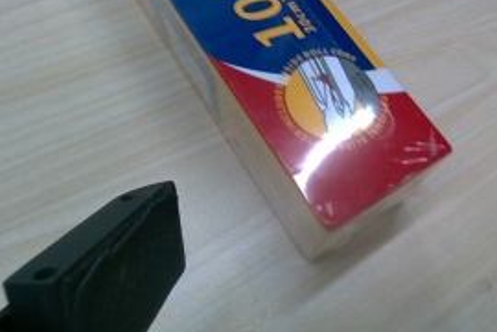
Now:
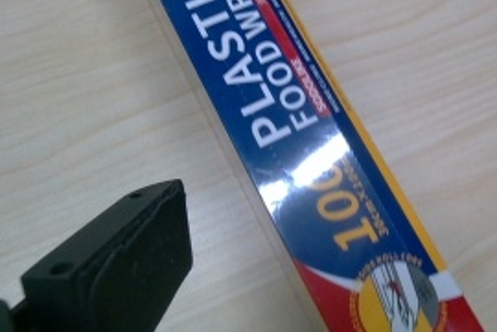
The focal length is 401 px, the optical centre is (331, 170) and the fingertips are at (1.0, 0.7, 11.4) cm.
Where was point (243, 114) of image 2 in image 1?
out of view
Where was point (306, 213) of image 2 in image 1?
[222, 14]
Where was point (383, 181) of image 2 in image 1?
out of view
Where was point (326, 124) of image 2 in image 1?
out of view
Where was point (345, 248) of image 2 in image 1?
[267, 44]
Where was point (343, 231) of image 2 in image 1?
[264, 29]
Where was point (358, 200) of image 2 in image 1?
[279, 1]
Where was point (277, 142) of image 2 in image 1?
out of view
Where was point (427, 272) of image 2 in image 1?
[363, 67]
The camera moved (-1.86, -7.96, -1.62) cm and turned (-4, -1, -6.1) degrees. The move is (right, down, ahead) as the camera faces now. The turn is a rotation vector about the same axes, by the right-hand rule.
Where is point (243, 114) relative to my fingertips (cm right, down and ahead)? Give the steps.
In image 1: out of view, so can't triangulate
Depth ≈ 15.2 cm
Right of the camera = (x - centre x) * depth / focal length = (243 - 331) * 15.2 / 401 = -3.3 cm
Down from the camera = (y - centre y) * depth / focal length = (114 - 170) * 15.2 / 401 = -2.1 cm
From the fingertips = (right, down, depth) - fingertips = (-3.3, -2.1, 15.2) - (1.0, 0.7, 11.4) = (-4.3, -2.8, 3.8) cm
Between the fingers? no
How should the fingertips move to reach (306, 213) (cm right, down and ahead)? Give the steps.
In image 1: (222, 14)
Lens distortion: small
Corrected for the turn = (222, 14) rotated by (4, 1, 6.1) degrees = (245, -29)
Disparity in y = -29 - 213 = -242 px
Pixels from centre = -29 - 170 = -199 px
Depth = (focal length * move down - pixels from centre * move ahead) / disparity = (401 * (-7.96) - (-199) * (-1.62)) / (-242) = (-3191.96 - 322.38) / (-242) = -3514.34 / (-242) = 14.5 cm
Right of the camera = (x - centre x) * depth / focal length = (306 - 331) * 14.5 / 401 = -0.9 cm
Down from the camera = (y - centre y) * depth / focal length = (213 - 170) * 14.5 / 401 = 1.6 cm
From the fingertips = (right, down, depth) - fingertips = (-0.9, 1.6, 14.5) - (1.0, 0.7, 11.4) = (-1.9, 0.9, 3.1) cm
Between the fingers? no
